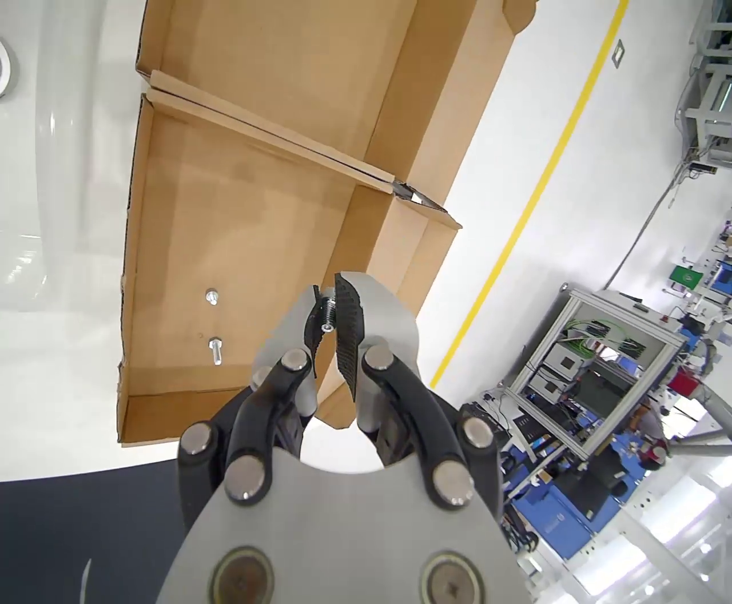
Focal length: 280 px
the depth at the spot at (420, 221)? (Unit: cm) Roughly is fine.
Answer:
41 centimeters
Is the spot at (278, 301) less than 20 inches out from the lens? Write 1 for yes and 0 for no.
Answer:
1
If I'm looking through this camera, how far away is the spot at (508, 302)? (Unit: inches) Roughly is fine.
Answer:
84 inches
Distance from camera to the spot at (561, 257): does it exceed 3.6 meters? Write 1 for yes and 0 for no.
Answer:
0
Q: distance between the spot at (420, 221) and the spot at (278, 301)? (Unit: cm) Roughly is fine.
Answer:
24 centimeters
